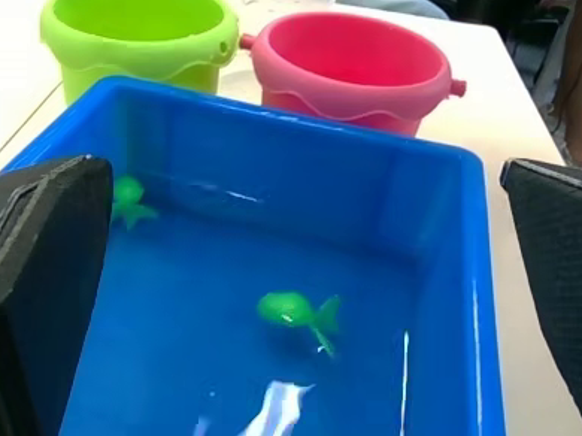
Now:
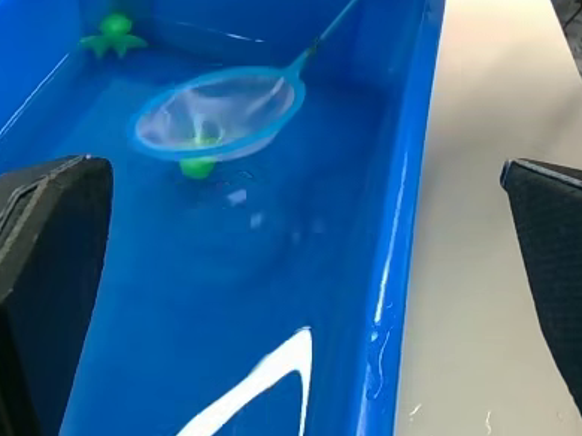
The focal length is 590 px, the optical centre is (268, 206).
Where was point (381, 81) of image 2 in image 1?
[411, 250]
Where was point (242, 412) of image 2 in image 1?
out of view
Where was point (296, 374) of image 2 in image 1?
out of view
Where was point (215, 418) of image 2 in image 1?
out of view
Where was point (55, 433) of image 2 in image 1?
on the gripper
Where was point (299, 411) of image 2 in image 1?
out of view
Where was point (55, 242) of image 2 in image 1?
on the gripper
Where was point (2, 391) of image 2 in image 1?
on the gripper
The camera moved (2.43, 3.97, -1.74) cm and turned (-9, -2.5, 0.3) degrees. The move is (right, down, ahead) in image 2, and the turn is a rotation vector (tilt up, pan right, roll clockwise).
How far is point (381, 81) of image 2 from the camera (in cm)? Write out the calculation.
In image 1: (411, 250)
Lens distortion: small
Corrected for the turn = (411, 250) rotated by (9, 2.5, -0.3) degrees = (439, 156)
Parallax in y = 156 - 81 = 75 px
Pixels from centre = 156 - 206 = -50 px
Depth = (focal length * move down - pixels from centre * move ahead) / parallax = (590 * 3.97 - (-50) * (-1.74)) / 75 = (2342.3 - 87) / 75 = 2255.3 / 75 = 30.1 cm
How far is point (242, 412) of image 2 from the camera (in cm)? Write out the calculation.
In image 1: out of view, so can't triangulate
Depth ~ 18.7 cm
